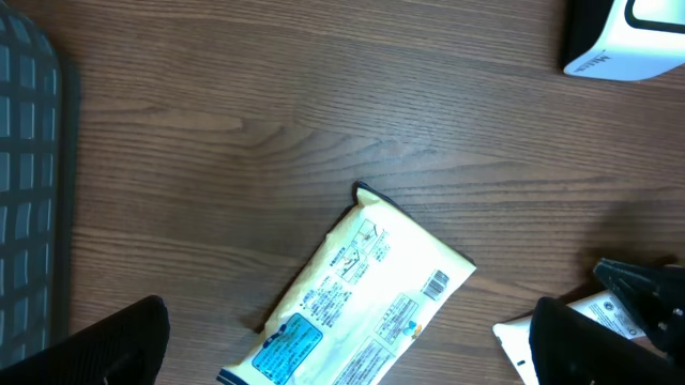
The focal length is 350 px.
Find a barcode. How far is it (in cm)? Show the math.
Location: (439, 281)
Edge pixels: (430, 296), (444, 273)
Span in the image = sqrt((444 - 430)**2 + (296 - 273)**2) = 27 px
Physical span ~ 2.4 cm
Distance = focal length * physical span / span in the image = 350 * 2.4 / 27 = 31.1 cm
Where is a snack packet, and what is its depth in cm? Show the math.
Location: (381, 276)
Edge pixels: (294, 282), (397, 359)
Span in the image = sqrt((397 - 294)**2 + (359 - 282)**2) = 129 px
Physical span ~ 11.5 cm
Distance = focal length * physical span / span in the image = 350 * 11.5 / 129 = 31.2 cm
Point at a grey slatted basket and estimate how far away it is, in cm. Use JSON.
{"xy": [39, 76], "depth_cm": 25.4}
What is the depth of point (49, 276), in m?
0.286
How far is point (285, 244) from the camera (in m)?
0.340
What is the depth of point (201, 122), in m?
0.328
